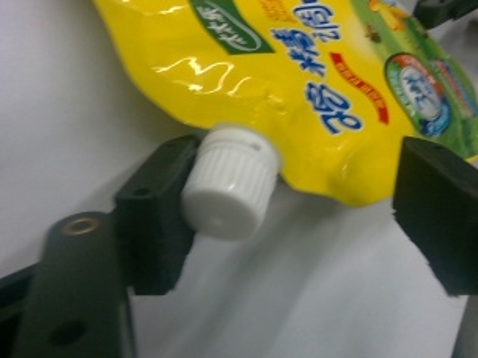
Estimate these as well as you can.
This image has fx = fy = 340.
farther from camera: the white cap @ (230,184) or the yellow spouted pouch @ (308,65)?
The yellow spouted pouch.
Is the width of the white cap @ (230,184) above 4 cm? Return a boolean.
False
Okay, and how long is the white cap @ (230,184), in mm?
27 mm.
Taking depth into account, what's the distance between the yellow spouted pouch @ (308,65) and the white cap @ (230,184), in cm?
7.3 cm.
